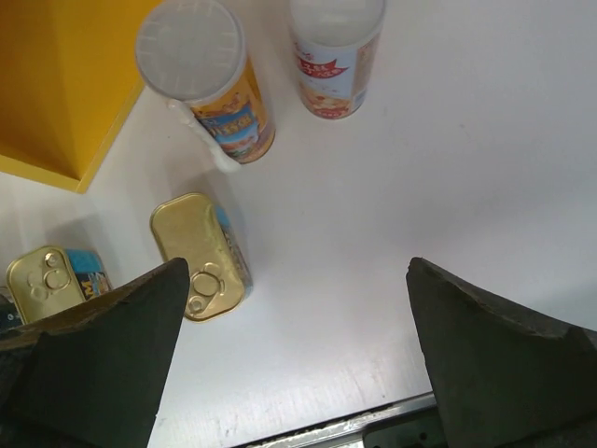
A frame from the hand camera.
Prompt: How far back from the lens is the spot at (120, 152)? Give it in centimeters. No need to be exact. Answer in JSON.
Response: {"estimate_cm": 36}

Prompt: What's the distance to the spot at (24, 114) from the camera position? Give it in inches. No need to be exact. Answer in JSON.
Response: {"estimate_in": 14}

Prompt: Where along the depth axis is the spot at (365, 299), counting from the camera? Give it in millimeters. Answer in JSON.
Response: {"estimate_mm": 327}

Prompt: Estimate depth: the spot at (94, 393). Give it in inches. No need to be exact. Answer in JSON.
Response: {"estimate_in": 3}

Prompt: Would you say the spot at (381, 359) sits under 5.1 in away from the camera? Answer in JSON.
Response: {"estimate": false}

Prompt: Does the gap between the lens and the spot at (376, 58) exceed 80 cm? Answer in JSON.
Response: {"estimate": false}

